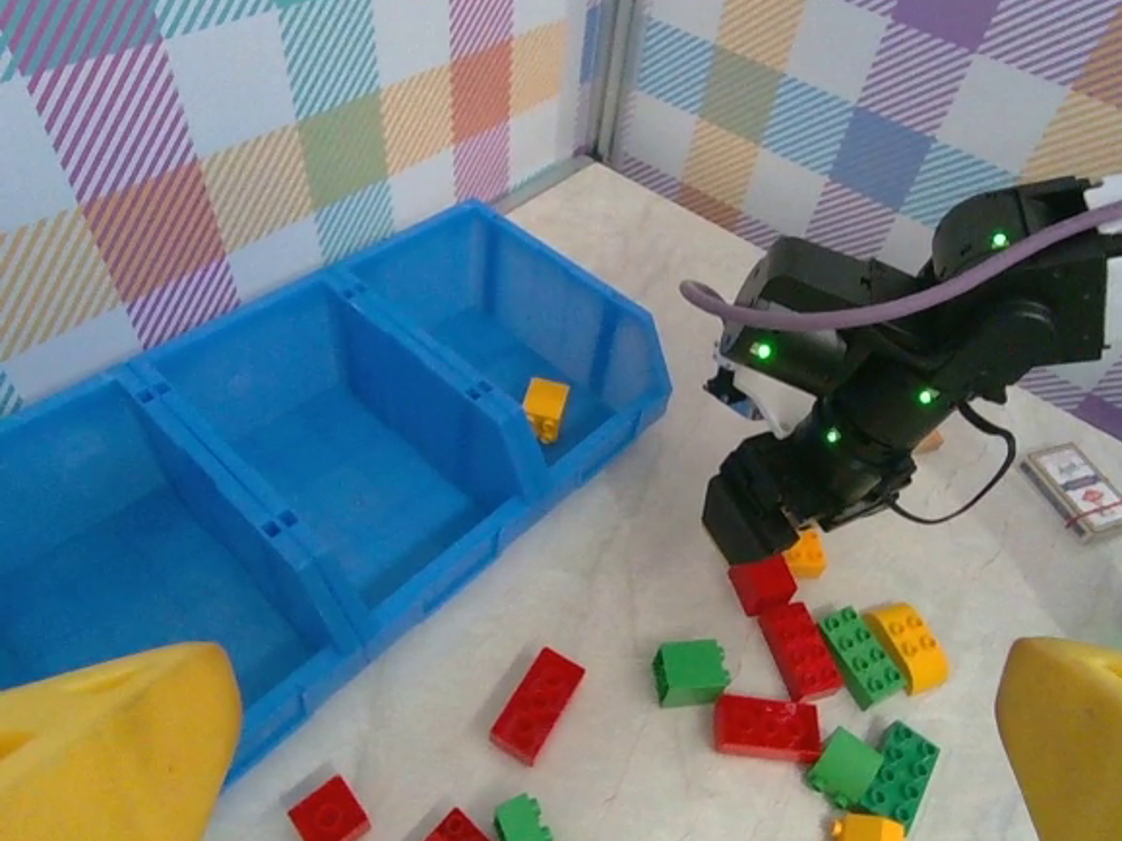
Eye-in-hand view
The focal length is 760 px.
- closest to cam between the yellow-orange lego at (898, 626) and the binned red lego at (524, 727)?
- That would be the binned red lego.
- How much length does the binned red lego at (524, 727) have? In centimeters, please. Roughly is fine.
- 7 cm, roughly.
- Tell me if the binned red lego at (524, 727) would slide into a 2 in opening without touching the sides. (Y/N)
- Y
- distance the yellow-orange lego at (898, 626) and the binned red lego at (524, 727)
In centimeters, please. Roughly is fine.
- About 27 cm, straight-line.
